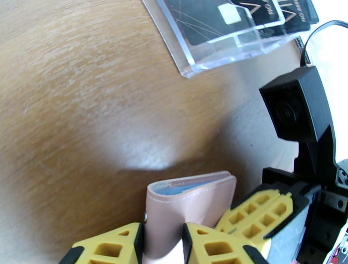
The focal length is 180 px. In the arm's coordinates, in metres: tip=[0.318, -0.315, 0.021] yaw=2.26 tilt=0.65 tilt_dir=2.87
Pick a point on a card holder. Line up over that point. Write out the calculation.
Card holder: at (191, 204)
Spot straight below the gripper: (171, 226)
Gap right in the image ≈ 0.008 m
Gap up in the image ≈ 0.014 m
Image right, in the arm's axes = (cos(yaw), sin(yaw)) = (cos(2.26), sin(2.26)) = (-0.636, 0.772)
Image up, in the arm's axes = (-sin(yaw), cos(yaw)) = (-0.772, -0.636)
Move = gap right × image right + gap up × image up = 0.008 × (-0.636, 0.772) + 0.014 × (-0.772, -0.636) = (-0.016, -0.003) m
New position = tip + move = (0.318, -0.315) + (-0.016, -0.003) = (0.302, -0.318) m
Length of the move = √((-0.016)² + (-0.003)²) = 0.016 m
Lined up already (within 0.02 m)? 0.016 < 0.02, so yes
